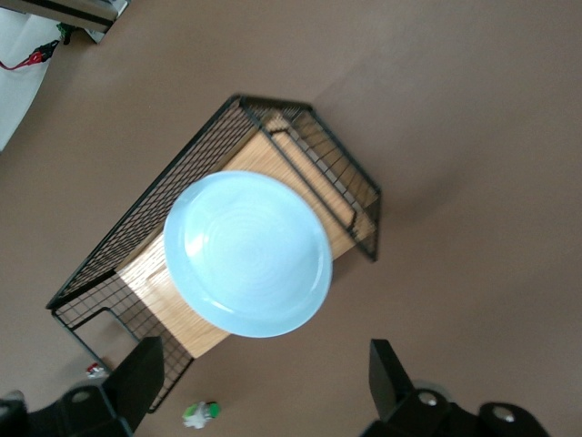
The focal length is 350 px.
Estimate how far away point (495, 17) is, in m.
0.397
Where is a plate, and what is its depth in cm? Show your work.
Position in the image: (249, 261)
Edge pixels: (209, 176), (286, 331)
Apparent size = sqrt((286 - 209)^2 + (331 - 176)^2) = 173 px
Actual size: about 16.2 cm
Distance = focal length * actual size / apparent size = 350 * 16.2 / 173 = 32.8 cm
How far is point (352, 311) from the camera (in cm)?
55.2
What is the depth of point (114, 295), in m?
0.658
